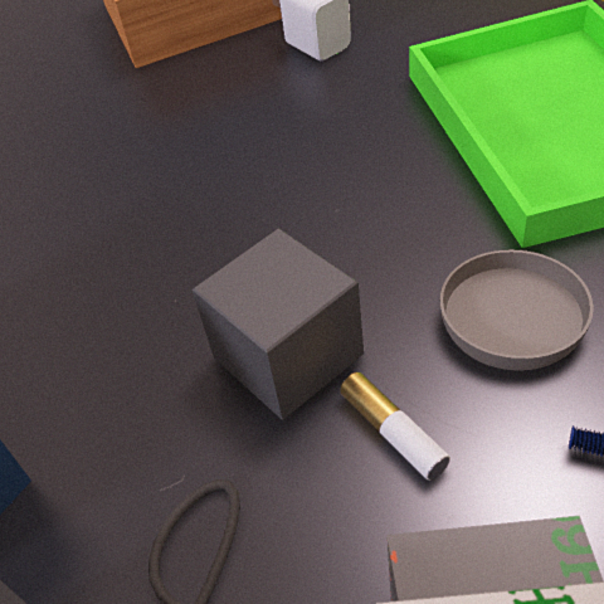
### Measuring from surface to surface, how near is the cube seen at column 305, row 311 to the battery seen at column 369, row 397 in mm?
7

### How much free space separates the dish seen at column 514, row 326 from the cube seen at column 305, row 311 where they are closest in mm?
31

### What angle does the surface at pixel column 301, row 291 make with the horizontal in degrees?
0

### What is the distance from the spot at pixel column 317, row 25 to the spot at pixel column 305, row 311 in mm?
217

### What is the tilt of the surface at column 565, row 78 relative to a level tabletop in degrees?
0

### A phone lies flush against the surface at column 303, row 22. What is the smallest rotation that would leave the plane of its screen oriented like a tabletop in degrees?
90

